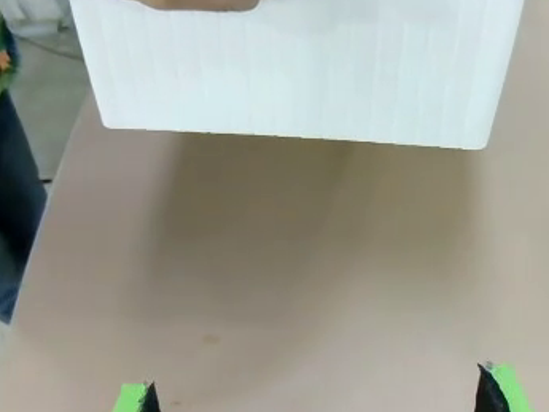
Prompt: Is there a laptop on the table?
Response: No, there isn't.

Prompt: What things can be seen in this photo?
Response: A white ribbed object with a cutout, a beige tabletop, two gripper fingertips with bright green parts, and part of a person in dark blue trousers.

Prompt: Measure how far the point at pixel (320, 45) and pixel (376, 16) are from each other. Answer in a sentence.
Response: That's roughly 3.7 centimetres.

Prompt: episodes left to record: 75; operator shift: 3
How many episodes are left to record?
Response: There are 75 episodes left to record.

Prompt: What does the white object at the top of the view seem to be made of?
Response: It seems to be made of plastic, possibly a corrugated sheet.

